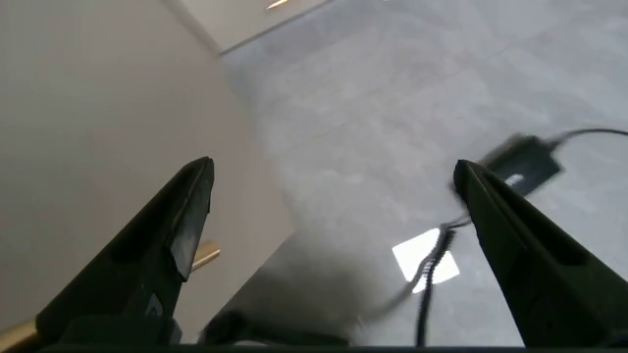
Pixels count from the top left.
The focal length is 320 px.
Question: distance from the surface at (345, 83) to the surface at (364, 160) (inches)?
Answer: 7.3in

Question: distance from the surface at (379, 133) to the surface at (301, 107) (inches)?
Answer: 7.5in

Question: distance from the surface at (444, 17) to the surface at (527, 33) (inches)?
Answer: 7.4in

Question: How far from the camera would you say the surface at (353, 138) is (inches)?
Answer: 29.4in

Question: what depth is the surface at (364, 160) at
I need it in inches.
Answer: 29.3in

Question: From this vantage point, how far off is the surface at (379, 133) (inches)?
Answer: 29.3in

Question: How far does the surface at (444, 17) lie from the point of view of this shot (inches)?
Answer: 29.4in

